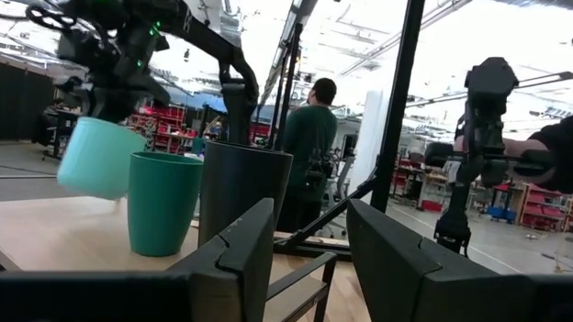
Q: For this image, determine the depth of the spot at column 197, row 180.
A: 32.7cm
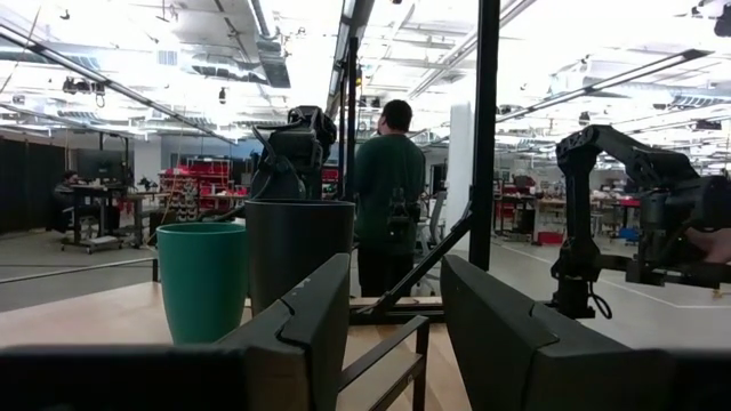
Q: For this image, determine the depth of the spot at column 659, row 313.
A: 333.1cm
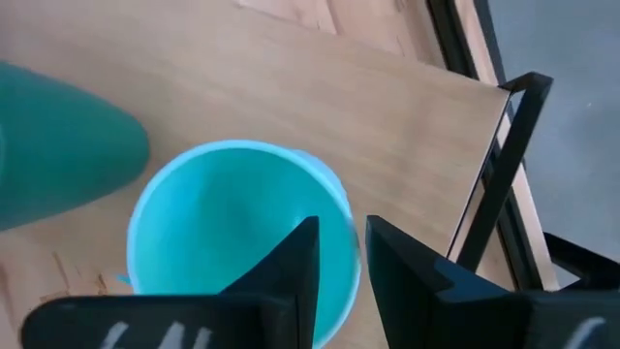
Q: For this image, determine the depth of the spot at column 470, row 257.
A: 16.5cm
